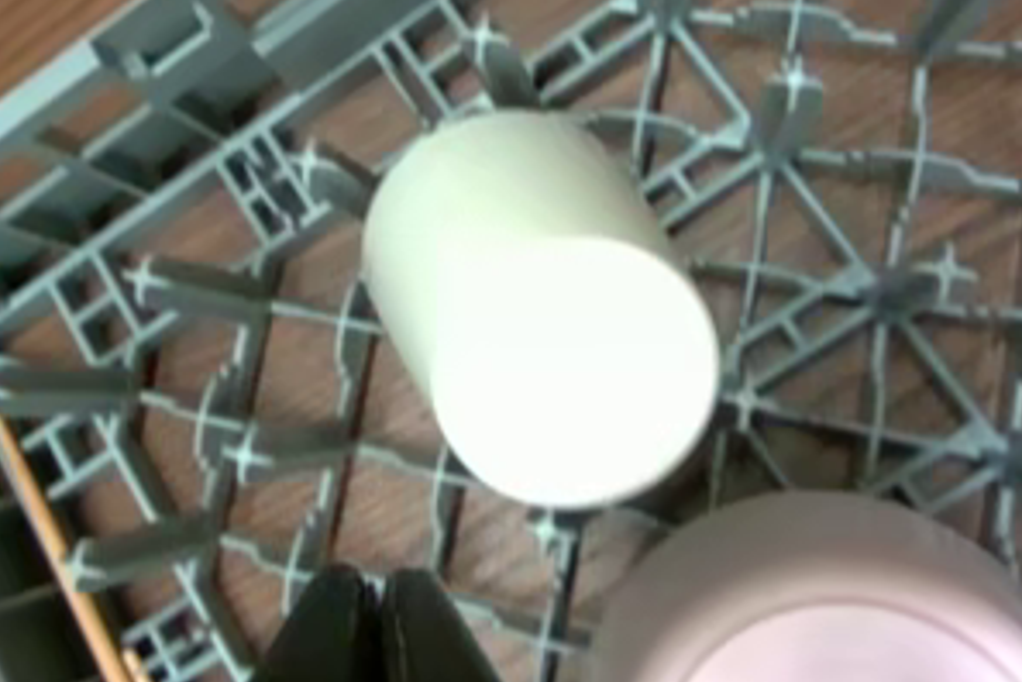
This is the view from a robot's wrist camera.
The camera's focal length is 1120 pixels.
The small white cup at x=538, y=304 has a depth from the camera of 20.9 centimeters.
A grasp on the small white cup at x=538, y=304 requires a jaw opening of about 5.6 centimeters.
A ruler laid along the small white cup at x=538, y=304 would read about 8.7 centimeters.
